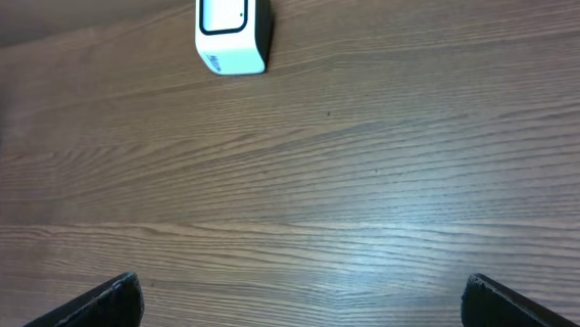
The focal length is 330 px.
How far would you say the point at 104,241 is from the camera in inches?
18.93

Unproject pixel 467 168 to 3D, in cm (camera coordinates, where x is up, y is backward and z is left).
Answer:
(-0.5, -34.8, -19.0)

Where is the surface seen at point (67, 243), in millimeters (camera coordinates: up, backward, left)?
(-121, -502, 334)

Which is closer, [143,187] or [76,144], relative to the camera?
[143,187]

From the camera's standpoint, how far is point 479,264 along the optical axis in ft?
1.043

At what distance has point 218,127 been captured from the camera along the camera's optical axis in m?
0.475

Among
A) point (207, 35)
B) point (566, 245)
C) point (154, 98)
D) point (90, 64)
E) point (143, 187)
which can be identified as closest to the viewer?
point (566, 245)

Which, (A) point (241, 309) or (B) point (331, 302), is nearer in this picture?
(B) point (331, 302)

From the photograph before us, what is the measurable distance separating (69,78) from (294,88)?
0.450 metres

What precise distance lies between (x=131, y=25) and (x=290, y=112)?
0.380 metres

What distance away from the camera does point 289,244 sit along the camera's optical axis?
0.388 meters

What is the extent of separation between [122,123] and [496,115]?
0.531 m

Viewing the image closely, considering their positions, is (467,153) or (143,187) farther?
(143,187)

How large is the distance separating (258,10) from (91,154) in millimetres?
353

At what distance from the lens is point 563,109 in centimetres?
33.4

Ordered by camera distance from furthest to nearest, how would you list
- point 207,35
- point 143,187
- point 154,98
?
point 154,98, point 143,187, point 207,35

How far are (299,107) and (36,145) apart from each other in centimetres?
48.8

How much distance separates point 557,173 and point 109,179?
0.576 meters

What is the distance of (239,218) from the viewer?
1.379 feet

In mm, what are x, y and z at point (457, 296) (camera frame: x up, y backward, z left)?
(-131, -316, -165)

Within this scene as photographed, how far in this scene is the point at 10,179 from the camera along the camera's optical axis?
591 mm

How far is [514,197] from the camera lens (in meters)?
0.325

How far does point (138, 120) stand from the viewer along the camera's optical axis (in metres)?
0.531
